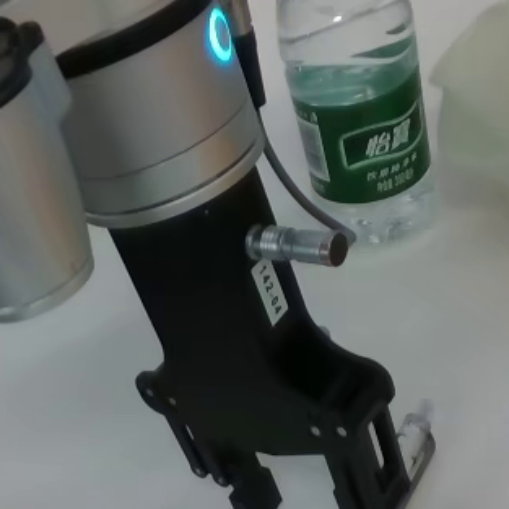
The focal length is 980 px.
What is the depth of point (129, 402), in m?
0.455
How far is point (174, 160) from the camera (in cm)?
21.4
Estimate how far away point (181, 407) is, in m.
0.300
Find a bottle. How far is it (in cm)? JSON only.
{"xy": [343, 18], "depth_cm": 41.7}
